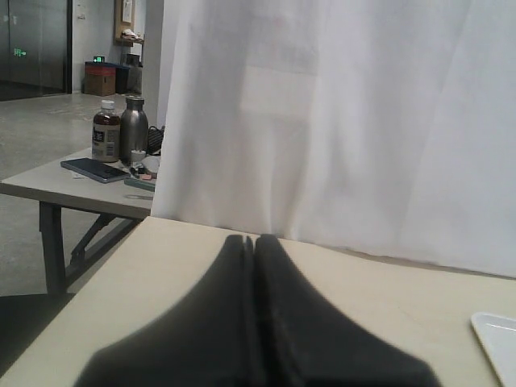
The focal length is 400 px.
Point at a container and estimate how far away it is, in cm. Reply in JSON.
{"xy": [106, 120], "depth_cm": 100.3}
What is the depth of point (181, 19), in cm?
63.2
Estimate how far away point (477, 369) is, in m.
0.456
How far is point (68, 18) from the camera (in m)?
4.747
